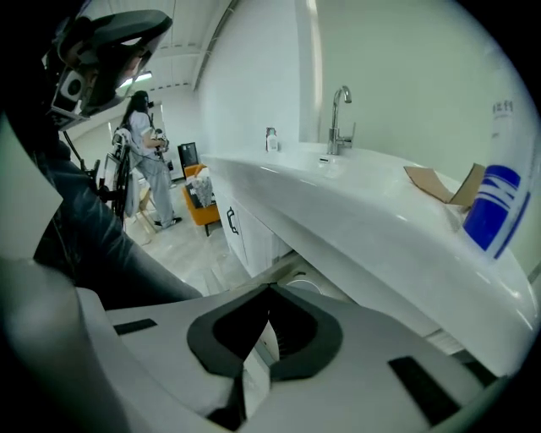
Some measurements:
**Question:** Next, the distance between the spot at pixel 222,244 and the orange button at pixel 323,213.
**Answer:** No orange button visible.

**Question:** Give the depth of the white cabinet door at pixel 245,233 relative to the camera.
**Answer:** 0.466 meters.

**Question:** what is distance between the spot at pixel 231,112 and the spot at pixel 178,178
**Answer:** 2.805 meters.

